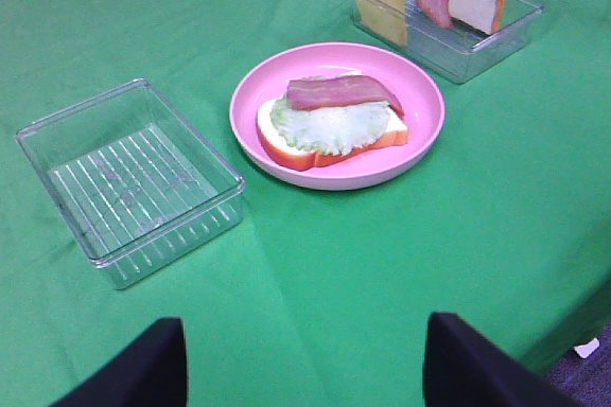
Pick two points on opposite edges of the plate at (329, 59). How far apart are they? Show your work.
Actual size ≈ 20.8 cm
Opposite edges: (230, 116), (443, 116)
Size in pixels = 443 - 230 = 213 px
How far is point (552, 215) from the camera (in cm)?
45.6
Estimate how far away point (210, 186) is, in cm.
49.1
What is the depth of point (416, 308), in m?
0.401
